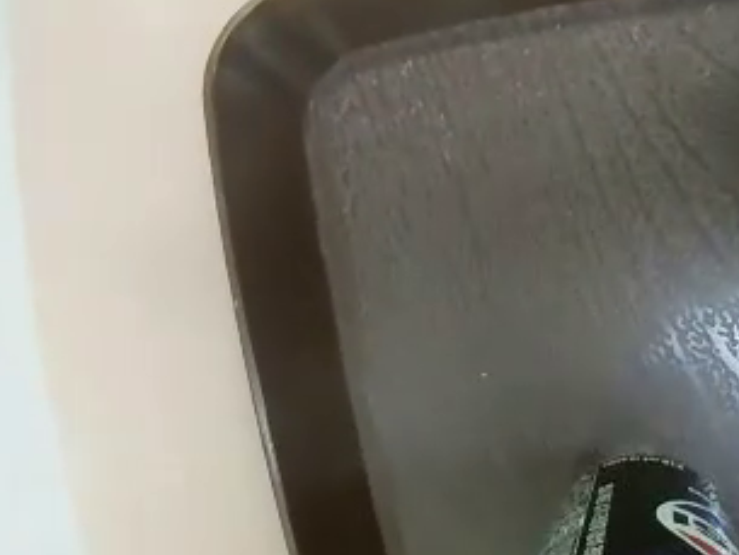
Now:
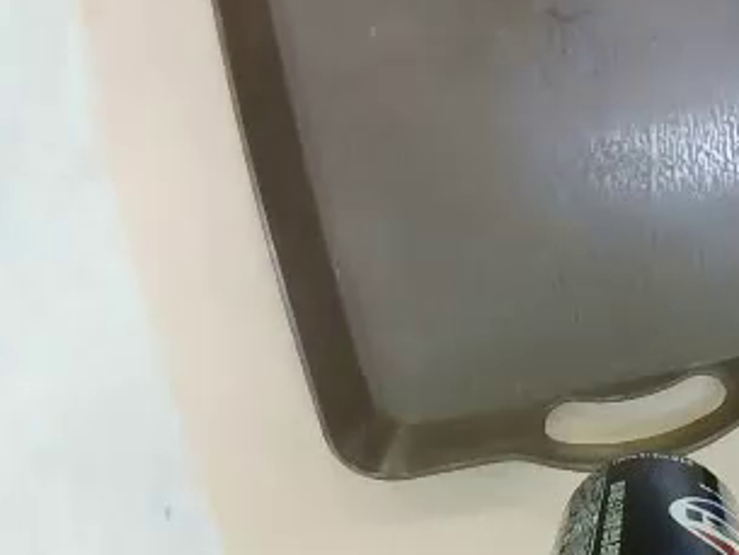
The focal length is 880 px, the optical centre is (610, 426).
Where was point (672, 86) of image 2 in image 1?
out of view
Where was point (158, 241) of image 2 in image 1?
out of view
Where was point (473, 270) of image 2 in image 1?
out of view
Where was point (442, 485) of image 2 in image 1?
out of view
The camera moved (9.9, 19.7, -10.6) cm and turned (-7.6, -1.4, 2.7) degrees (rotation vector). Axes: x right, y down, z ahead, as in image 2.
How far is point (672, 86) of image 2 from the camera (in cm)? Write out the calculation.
Match in image 1: out of view, so can't triangulate
Estimated depth ≈ 37.0 cm
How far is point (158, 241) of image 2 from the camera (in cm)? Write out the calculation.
Match in image 1: out of view, so can't triangulate
Estimated depth ≈ 40.0 cm
